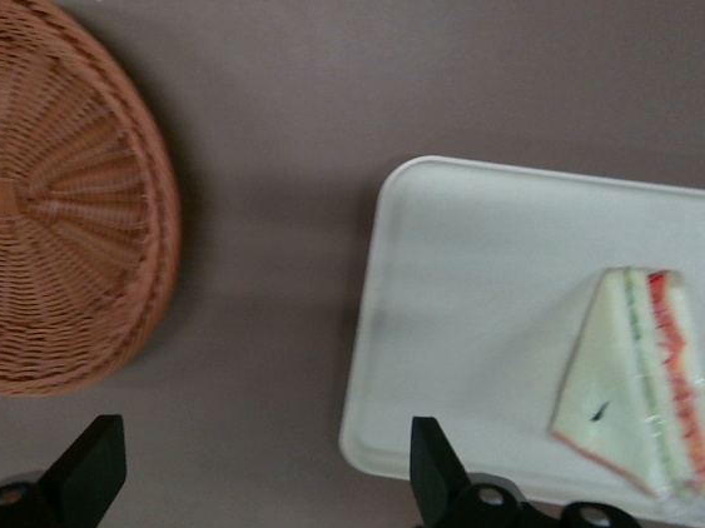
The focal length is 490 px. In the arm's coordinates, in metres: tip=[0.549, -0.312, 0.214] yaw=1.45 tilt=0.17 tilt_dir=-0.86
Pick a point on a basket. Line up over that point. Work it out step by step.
Basket: at (41, 200)
Where the gripper would land: (321, 255)
Offset right in the image ≈ -0.205 m
Offset up in the image ≈ 0.045 m
Image right, in the arm's axes = (cos(yaw), sin(yaw)) = (cos(1.45), sin(1.45)) = (0.121, 0.993)
Image up, in the arm's axes = (-sin(yaw), cos(yaw)) = (-0.993, 0.121)
Move = offset right * image right + offset up * image up = -0.205 * (0.121, 0.993) + 0.045 * (-0.993, 0.121) = (-0.069, -0.198) m
Target = tip + move = (0.549, -0.312) + (-0.069, -0.198) = (0.480, -0.510) m
Length of the move = sqrt((-0.069)^2 + (-0.198)^2) = 0.210 m
Lined up already (within 0.02 m)? 0.210 >= 0.02, so no
